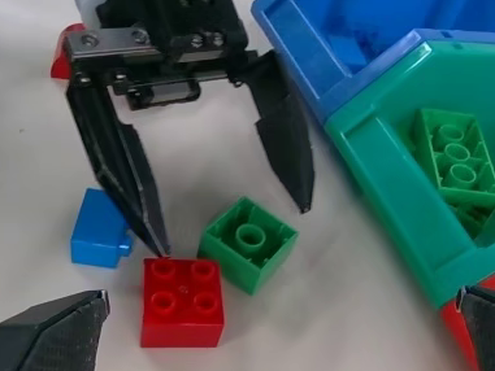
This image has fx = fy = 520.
Would a line sliding down from the top of the photo reach the red block near (183,315) before the tiny blue block near (342,17)?
1. no
2. yes
1.
If the small blue block near (100,241) were mistakenly moved to exactly where the red block near (183,315) is, would it shift to the left or right?
1. right
2. left
1.
A rope from the camera is just long enough to reach the tiny blue block near (342,17). Would it reach the small blue block near (100,241) too?
1. no
2. yes
2.
A rangefinder aimed at the small blue block near (100,241) accidentally measured the tiny blue block near (342,17) instead. Is the resulting reading for the small blue block near (100,241) too low or too high?
1. too high
2. too low
1.
If this image loads line by line from the top down, which of the red block near (183,315) or the tiny blue block near (342,17) appears on screen first?
1. the red block
2. the tiny blue block
2.
To avoid crossing, the arm entering from the image's right edge should take which object, the red block near (183,315) or the small blue block near (100,241)?
1. the red block
2. the small blue block
1.
